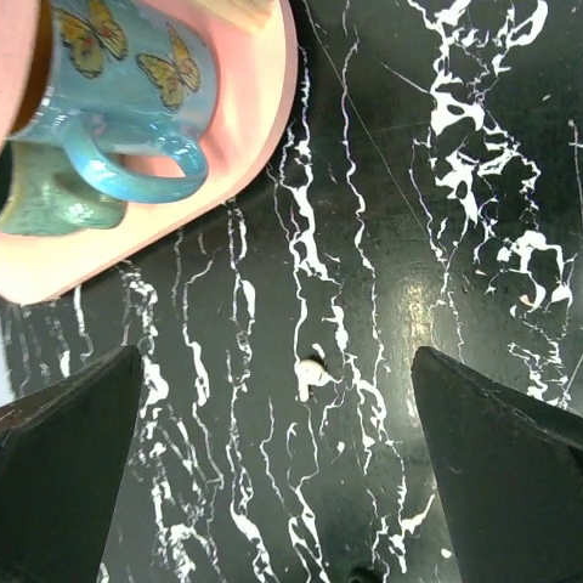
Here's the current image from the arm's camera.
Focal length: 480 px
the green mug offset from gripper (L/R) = 14.6 cm to the left
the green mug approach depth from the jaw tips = 15.1 cm
